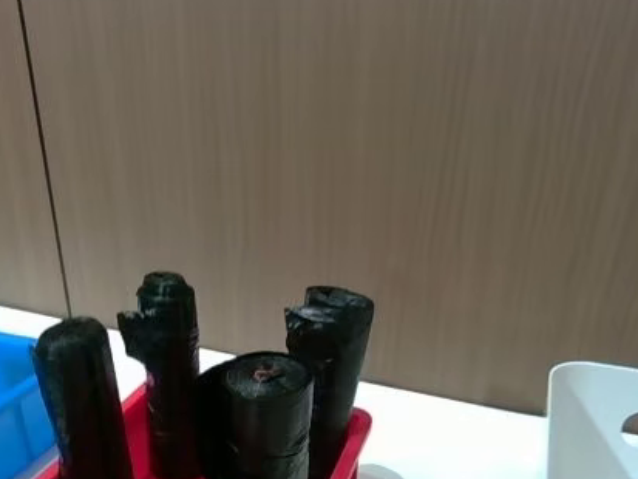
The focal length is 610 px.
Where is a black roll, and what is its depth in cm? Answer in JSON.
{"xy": [71, 353], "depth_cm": 32.3}
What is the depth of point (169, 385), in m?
0.430
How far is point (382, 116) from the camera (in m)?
0.513
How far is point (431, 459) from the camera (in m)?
0.506
